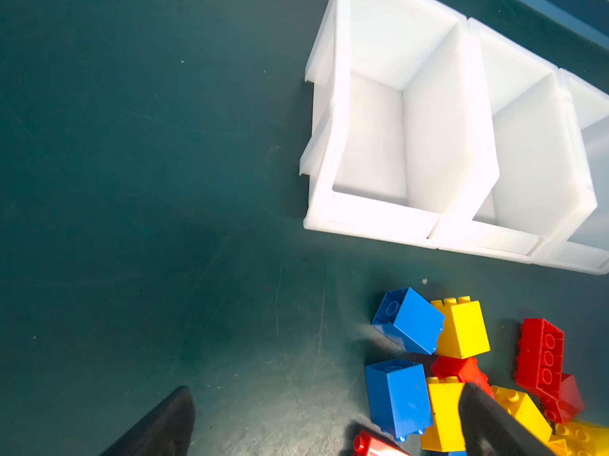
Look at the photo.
(1) In this wrist-cam shot, is the blue lego @ (408, 319) on the left or the right side of the fingers?
[A] left
[B] right
Solution: [B] right
(2) In this wrist-cam shot, is the yellow brick @ (463, 339) on the left or the right side of the fingers?
[A] left
[B] right
Solution: [B] right
(3) In this wrist-cam shot, is the yellow cube @ (513, 400) on the left or the right side of the fingers?
[A] left
[B] right
Solution: [B] right
(4) How far should the end effector advance along its axis to be level with the blue lego @ (408, 319)?
[A] 86 millimetres
[B] 169 millimetres
Solution: [A] 86 millimetres
(5) in the cam frame, jaws up or down toward the yellow cube @ (513, 400)
[A] up
[B] down
Solution: [B] down
